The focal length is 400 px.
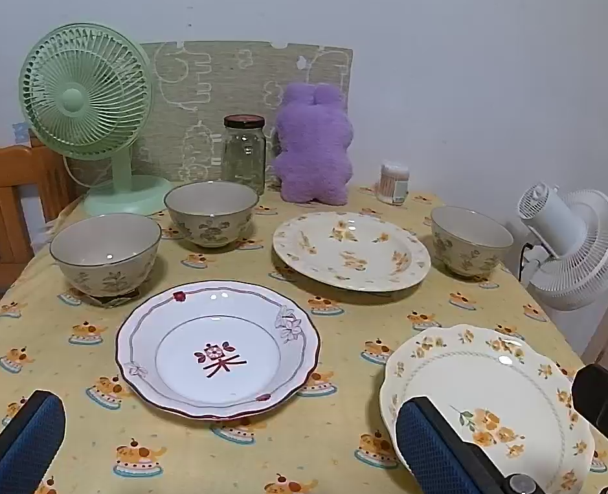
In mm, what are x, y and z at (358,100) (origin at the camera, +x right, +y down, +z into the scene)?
(115, -287, 748)

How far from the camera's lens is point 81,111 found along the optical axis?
0.466 metres

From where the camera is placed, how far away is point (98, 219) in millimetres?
435

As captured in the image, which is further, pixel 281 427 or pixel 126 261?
pixel 126 261

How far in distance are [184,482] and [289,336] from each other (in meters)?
0.165

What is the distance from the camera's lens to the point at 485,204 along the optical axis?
2.932 ft

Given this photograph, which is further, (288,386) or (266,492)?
(288,386)

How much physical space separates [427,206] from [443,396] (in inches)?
19.69

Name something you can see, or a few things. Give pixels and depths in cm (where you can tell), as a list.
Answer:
- small container (395, 182): 73.0 cm
- glass jar (243, 147)
- purple plush toy (313, 145): 67.3 cm
- red motif (217, 349): 35.6 cm
- green fan (89, 107): 46.7 cm
- large scalloped floral plate (494, 398): 33.1 cm

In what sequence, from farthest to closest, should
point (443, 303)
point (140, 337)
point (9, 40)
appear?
point (9, 40) → point (443, 303) → point (140, 337)

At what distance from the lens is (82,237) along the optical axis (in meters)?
0.415

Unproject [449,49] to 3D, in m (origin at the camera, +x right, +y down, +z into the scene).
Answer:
(0.316, -0.405, 0.715)

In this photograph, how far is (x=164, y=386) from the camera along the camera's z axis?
0.300 metres

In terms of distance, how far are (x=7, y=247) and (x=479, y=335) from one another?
0.937 meters

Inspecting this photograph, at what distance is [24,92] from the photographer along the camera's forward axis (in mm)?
454

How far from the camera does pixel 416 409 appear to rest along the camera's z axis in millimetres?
99

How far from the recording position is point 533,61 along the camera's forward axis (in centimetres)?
73.8

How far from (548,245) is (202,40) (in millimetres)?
810
